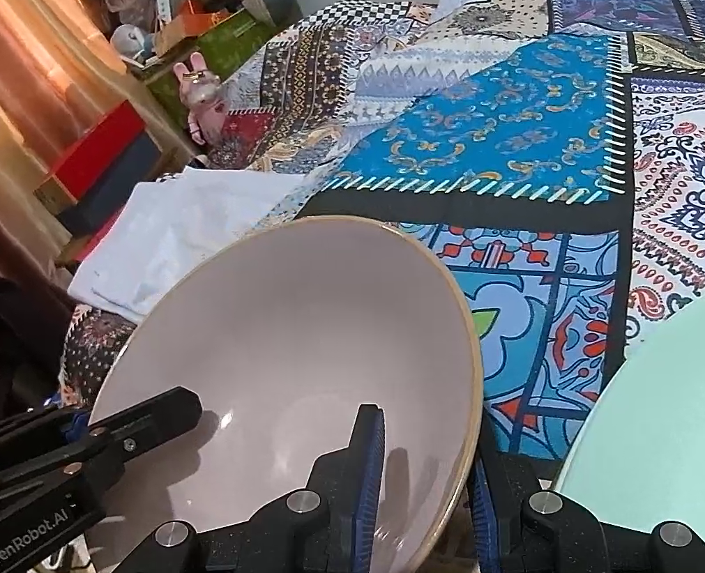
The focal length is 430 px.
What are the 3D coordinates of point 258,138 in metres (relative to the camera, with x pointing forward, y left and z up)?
(0.811, 0.193, 0.294)

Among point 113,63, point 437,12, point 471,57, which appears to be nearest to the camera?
point 471,57

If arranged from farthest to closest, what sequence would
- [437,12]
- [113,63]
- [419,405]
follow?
[113,63], [437,12], [419,405]

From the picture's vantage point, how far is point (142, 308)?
574 mm

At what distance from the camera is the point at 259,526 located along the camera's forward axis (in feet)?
0.225

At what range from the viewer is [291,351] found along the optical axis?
171 mm

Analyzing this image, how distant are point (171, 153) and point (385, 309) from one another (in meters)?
1.013

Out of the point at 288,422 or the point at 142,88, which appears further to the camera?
the point at 142,88

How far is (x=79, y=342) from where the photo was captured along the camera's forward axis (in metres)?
0.528

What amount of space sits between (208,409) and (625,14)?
57.0cm

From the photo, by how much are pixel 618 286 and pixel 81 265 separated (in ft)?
2.583

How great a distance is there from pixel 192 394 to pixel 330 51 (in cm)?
80.2

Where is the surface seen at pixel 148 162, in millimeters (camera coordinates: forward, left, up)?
(922, 494, 299)

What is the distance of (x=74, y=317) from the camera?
0.573 m

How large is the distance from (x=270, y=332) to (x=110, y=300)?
536mm

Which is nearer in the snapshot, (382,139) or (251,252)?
(251,252)

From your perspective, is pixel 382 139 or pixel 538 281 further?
pixel 382 139

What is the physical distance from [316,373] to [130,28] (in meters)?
1.895

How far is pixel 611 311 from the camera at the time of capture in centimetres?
14.4

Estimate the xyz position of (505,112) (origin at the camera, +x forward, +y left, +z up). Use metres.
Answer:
(0.277, -0.105, 0.127)

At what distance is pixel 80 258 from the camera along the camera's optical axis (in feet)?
2.367

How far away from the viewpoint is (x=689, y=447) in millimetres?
86

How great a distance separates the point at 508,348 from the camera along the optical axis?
0.528 feet
